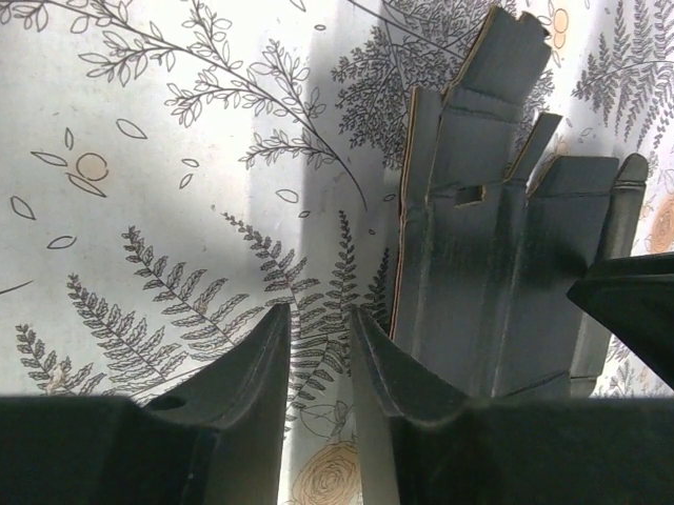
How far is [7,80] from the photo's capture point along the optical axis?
0.103 metres

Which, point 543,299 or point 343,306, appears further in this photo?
point 543,299

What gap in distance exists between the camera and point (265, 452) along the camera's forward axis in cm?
8.7

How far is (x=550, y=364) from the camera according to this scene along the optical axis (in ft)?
0.910

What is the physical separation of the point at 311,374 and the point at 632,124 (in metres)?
0.231

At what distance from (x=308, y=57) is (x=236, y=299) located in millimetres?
81

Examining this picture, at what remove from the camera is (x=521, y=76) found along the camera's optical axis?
19.4 centimetres

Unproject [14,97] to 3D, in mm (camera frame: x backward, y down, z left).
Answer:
(-104, -36, 76)

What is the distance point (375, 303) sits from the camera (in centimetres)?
18.4

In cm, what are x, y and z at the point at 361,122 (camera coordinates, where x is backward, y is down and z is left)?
(-15.9, -4.5, -0.9)

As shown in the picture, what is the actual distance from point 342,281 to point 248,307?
0.038 meters

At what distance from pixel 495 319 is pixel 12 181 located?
0.690 ft

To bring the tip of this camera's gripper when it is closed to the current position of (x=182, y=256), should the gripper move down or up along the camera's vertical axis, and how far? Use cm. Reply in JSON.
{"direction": "up", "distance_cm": 1.9}

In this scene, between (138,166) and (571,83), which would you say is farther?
(571,83)

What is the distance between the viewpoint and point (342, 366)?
0.183 m

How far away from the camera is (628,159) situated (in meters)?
0.258

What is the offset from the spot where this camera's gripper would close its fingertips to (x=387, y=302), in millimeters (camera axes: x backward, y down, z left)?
(-39, 0, -26)

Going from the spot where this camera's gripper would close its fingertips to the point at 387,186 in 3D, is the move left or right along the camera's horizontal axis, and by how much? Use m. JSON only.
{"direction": "right", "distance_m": 0.024}

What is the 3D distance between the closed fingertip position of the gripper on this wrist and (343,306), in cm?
2.8

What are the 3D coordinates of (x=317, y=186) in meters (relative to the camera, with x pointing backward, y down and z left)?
(-0.156, -0.023, 0.007)

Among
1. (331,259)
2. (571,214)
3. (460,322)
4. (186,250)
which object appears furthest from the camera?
(571,214)

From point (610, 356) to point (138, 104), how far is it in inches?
13.46

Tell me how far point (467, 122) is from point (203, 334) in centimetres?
13.0

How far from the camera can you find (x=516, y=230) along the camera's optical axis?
0.738 ft

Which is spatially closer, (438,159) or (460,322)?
(438,159)

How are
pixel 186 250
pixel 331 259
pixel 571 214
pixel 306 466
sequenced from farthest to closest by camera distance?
pixel 571 214, pixel 306 466, pixel 331 259, pixel 186 250

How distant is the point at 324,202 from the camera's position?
0.521 ft
